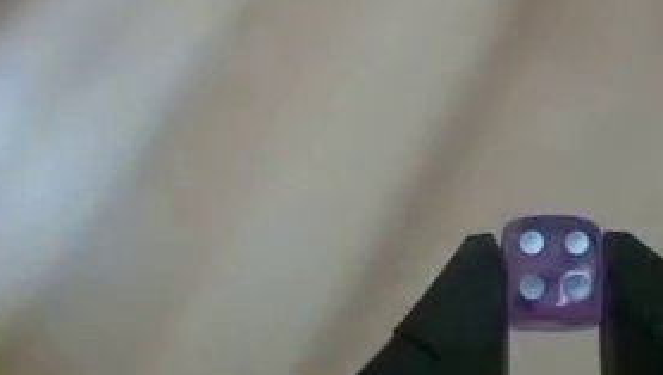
**Question:** Camera distance of the tiny purple die near column 554, row 273?
**Answer:** Around 0.102 m.

**Question:** Camera distance of the spot at pixel column 125, row 292?
**Answer:** Around 0.268 m.

**Question:** Camera distance of the spot at pixel column 418, row 137?
**Answer:** Around 0.258 m.

**Question:** Camera distance of the spot at pixel column 308, row 87?
**Answer:** Around 0.281 m.

